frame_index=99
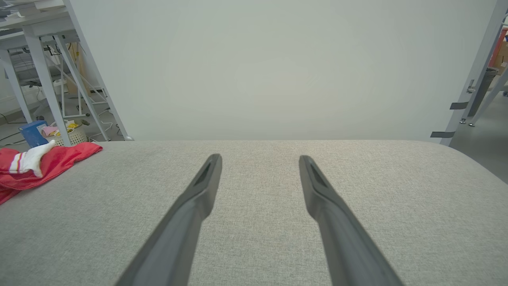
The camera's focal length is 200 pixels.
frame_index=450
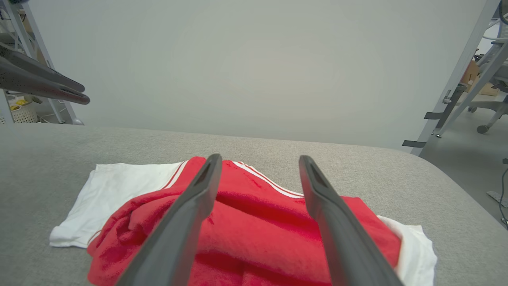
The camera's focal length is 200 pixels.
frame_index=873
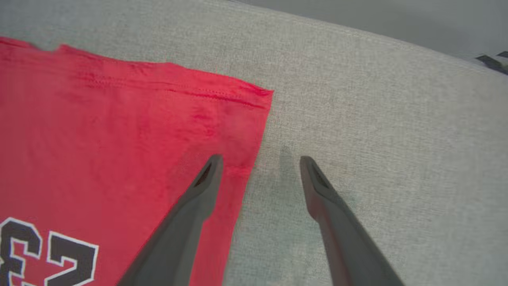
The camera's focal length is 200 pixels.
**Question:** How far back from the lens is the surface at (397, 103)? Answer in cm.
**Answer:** roughly 17.6 centimetres

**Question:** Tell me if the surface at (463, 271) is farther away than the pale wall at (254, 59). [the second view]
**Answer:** no

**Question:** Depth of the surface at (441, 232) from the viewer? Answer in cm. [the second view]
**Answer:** roughly 22.3 centimetres

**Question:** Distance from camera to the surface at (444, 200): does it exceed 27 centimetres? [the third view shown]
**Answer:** no

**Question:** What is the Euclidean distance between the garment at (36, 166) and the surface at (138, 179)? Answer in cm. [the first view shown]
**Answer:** roughly 22.6 centimetres

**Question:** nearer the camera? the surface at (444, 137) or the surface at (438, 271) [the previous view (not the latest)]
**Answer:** the surface at (438, 271)

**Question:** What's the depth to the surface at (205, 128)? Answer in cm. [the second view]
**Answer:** roughly 63.2 centimetres

